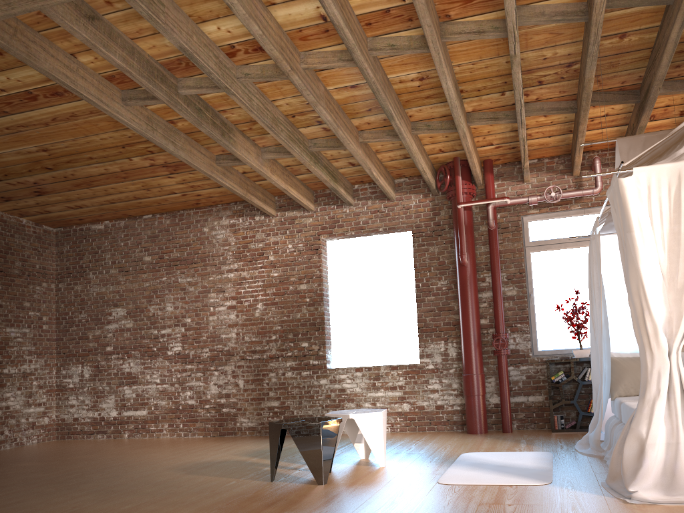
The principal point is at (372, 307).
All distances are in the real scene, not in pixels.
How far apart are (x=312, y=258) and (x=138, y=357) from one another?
3117 mm

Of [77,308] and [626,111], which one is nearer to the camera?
[626,111]

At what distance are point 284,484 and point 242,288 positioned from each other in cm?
428

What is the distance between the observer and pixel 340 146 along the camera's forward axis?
6.58 metres

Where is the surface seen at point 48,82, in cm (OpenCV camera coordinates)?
(-286, -199, 520)

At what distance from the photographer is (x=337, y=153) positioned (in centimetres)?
700

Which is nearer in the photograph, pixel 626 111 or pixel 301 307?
pixel 626 111

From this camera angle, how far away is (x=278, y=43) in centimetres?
447

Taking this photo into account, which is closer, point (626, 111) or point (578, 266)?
point (626, 111)

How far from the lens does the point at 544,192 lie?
24.3ft

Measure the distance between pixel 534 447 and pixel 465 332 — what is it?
5.88 ft

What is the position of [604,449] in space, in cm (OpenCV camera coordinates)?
(207, 126, 522)

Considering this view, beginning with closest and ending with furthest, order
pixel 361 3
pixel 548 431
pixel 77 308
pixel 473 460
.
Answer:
pixel 361 3 < pixel 473 460 < pixel 548 431 < pixel 77 308

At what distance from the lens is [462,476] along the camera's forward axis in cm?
459

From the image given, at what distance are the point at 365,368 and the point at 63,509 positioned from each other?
4.26m

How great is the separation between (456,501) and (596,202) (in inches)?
187

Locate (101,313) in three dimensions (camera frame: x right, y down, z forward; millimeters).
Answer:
(-4190, 95, 9140)

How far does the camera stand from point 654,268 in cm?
378

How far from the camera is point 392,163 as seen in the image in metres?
7.40

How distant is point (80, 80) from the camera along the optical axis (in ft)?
16.0

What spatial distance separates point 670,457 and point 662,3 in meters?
3.21

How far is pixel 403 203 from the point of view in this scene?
311 inches

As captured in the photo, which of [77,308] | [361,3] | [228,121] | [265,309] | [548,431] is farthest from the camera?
[77,308]
